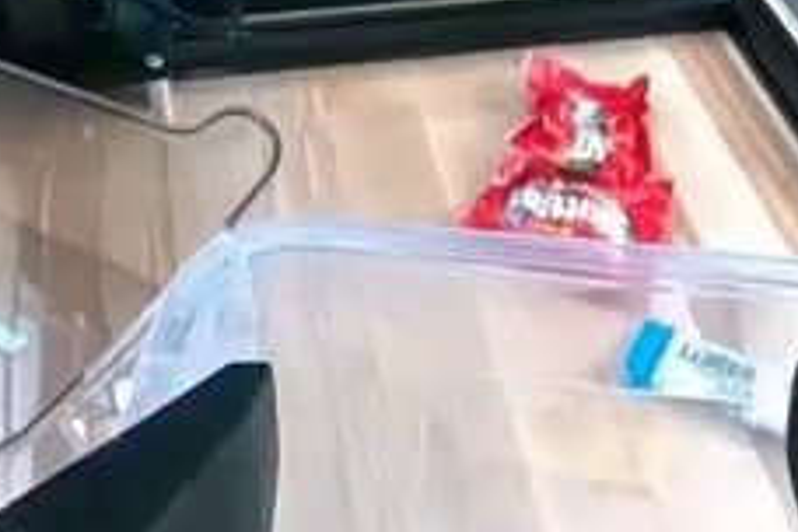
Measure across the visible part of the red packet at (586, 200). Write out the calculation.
Actual size ≈ 8.4 cm
Opposite edges: (484, 190), (668, 209)
Size in pixels = √((668 - 484)² + (209 - 190)²) = 185 px
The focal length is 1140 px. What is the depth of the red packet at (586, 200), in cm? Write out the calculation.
Distance from the camera = focal length · actual size / size in pixels = 1140 · 8.4 / 185 = 51.8 cm
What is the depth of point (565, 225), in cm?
49.7
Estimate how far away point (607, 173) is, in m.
0.524
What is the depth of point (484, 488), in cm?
41.5
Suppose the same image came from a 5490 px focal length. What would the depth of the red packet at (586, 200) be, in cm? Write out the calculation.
Distance from the camera = focal length · actual size / size in pixels = 5490 · 8.4 / 185 = 249.3 cm
